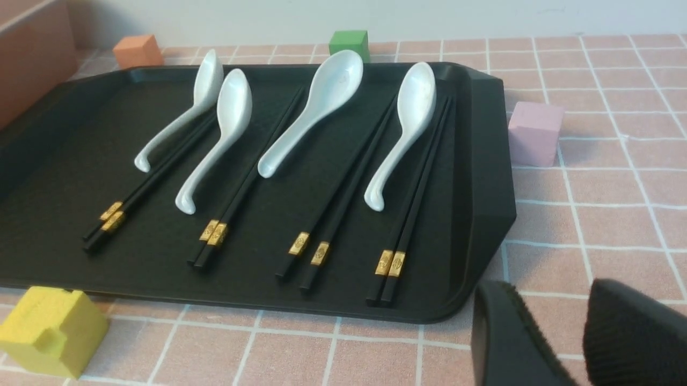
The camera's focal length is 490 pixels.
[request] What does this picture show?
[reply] Four white spoons and several black chopsticks with gold bands rest on a dark tray, with colored blocks around it on a pinkish tiled surface and dark gripper fingers at the lower right.
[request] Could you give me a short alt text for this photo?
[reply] White spoons and black chopsticks laid out on a black tray on a tiled surface.
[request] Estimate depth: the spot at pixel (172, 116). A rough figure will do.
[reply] Approximately 46 cm.
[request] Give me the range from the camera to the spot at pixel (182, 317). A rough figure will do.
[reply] It's 29 cm away.
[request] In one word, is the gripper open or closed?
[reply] Open
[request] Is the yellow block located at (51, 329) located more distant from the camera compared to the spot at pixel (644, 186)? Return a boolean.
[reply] false
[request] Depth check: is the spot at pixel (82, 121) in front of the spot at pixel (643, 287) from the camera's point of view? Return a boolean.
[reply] false
